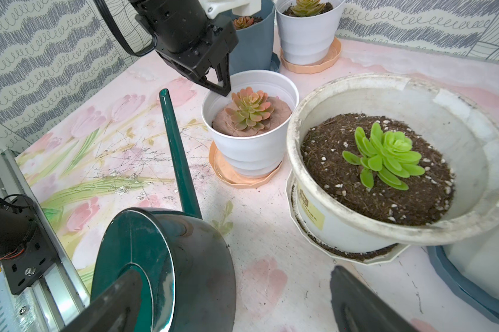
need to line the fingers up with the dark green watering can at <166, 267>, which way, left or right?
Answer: left
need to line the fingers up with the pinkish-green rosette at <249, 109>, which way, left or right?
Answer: right
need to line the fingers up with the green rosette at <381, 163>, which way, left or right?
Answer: right
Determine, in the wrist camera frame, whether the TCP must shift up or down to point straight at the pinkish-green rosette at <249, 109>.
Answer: up
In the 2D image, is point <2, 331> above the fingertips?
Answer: no
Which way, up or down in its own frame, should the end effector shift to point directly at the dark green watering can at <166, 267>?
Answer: down
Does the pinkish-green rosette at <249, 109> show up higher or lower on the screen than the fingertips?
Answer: higher
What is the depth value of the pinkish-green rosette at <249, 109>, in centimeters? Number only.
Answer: 27.1
